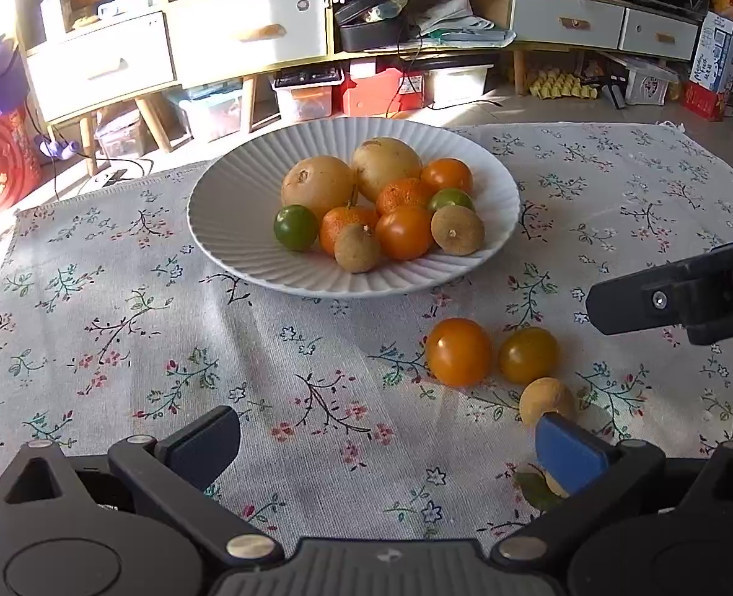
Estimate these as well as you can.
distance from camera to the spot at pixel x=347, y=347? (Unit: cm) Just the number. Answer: 23.4
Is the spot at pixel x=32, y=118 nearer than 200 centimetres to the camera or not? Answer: Yes
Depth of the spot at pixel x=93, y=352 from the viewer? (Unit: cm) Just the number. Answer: 22.6
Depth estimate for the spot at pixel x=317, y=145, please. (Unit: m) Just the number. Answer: 0.336
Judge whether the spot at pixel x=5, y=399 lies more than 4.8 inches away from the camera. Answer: Yes
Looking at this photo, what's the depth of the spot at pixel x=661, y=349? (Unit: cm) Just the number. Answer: 21.9
